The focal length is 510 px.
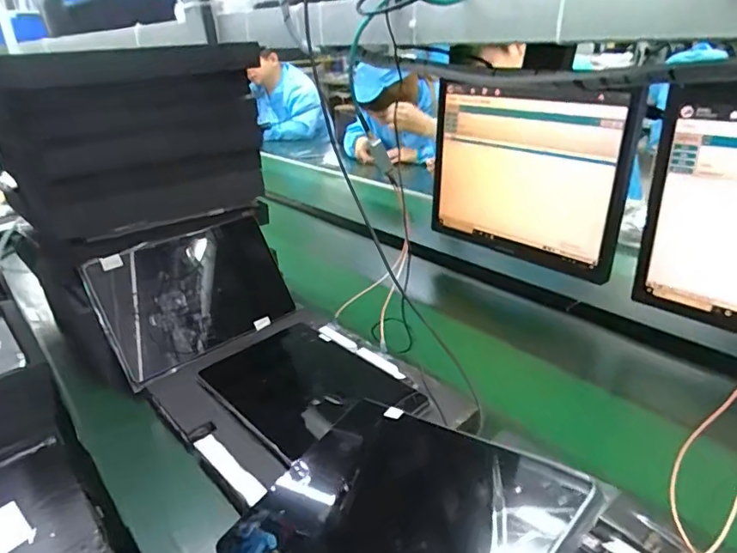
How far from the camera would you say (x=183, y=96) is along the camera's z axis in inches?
26.97

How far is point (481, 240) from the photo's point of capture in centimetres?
95.6

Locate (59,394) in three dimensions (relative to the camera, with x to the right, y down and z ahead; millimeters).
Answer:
(-417, 159, 692)

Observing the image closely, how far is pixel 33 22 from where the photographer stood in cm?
213.9

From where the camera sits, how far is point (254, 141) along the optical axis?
75.9cm

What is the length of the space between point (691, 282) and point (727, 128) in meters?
0.218

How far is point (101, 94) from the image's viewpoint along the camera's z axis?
57.9 centimetres

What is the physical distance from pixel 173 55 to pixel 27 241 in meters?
0.408

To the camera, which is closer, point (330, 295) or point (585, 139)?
point (585, 139)

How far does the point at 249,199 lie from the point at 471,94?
46.2cm

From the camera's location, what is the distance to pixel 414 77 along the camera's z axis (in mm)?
1851

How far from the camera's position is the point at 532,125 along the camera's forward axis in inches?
32.37

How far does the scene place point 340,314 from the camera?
29.93 inches

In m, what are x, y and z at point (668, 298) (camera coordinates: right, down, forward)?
(0.445, 0.032, 0.760)

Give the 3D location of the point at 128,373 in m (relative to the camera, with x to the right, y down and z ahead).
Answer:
(-0.306, 0.124, 0.652)

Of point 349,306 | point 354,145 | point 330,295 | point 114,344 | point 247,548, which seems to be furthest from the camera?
point 354,145

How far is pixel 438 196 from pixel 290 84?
1.944 metres

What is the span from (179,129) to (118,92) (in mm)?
106

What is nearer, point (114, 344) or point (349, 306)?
point (114, 344)

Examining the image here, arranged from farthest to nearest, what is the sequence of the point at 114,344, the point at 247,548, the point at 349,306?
1. the point at 349,306
2. the point at 114,344
3. the point at 247,548

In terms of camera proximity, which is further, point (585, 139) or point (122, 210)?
point (585, 139)

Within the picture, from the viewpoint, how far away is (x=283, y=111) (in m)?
2.748

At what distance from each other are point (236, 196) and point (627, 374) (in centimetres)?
68.3
